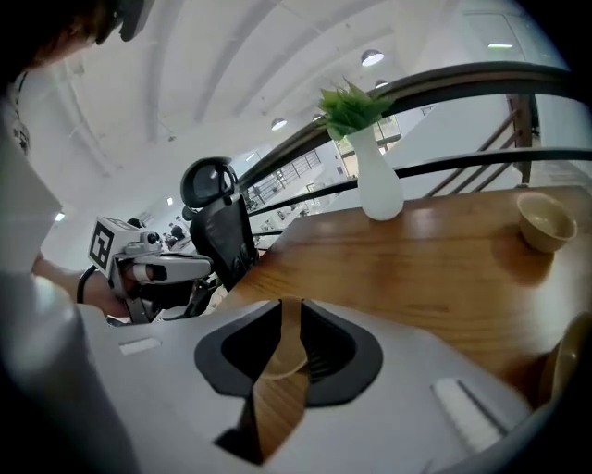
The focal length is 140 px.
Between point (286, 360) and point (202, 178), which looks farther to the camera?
point (202, 178)

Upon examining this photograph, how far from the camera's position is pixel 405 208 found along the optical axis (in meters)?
0.282

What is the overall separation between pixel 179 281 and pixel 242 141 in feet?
18.145

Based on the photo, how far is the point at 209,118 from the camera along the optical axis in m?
3.234

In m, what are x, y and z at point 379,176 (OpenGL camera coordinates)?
(0.181, 0.116, -0.252)

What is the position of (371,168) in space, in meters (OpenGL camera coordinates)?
(0.161, 0.132, -0.250)

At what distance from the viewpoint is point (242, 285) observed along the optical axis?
38.5 centimetres

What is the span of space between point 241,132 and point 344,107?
17.793ft

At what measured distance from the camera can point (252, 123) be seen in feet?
13.604

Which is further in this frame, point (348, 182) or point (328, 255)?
point (348, 182)

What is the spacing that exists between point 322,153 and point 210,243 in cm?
692.9

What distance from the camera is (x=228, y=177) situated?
53.9cm

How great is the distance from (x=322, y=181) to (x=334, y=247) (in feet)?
22.101

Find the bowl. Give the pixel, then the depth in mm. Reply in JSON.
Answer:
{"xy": [283, 356], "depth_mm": 169}

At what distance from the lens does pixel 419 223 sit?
0.228 meters

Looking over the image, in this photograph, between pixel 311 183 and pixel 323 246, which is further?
pixel 311 183

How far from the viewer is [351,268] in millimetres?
246

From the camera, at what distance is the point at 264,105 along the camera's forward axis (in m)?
3.832
